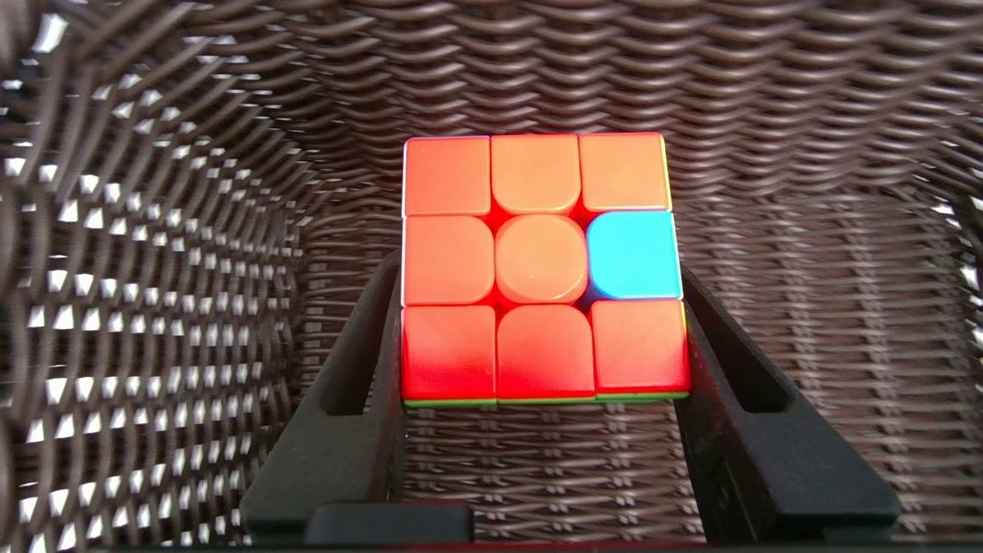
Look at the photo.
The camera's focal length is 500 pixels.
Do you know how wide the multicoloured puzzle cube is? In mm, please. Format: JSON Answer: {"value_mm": 59}
